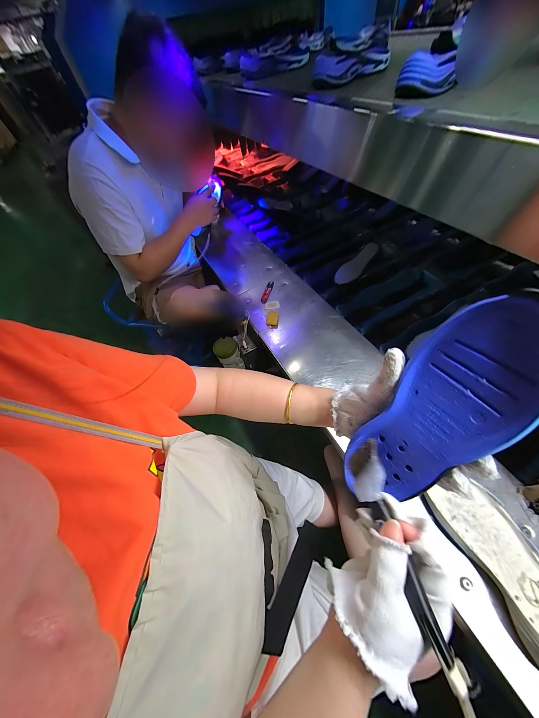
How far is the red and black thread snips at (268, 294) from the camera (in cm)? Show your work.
Endpoints: (272, 281), (262, 304)
Real size ≈ 8.6 cm
Size in pixels = √((272 − 262)² + (304 − 281)²) = 25 px
Focal length ≈ 230 px
Distance from the camera = focal length × real size / size in pixels = 230 × 8.6 / 25 = 79.1 cm
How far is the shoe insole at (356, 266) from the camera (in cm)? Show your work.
Endpoints: (335, 283), (378, 246)
Real size ≈ 19.6 cm
Size in pixels = √((378 − 335)² + (283 − 246)²) = 57 px
Distance from the camera = focal length × real size / size in pixels = 230 × 19.6 / 57 = 79.1 cm
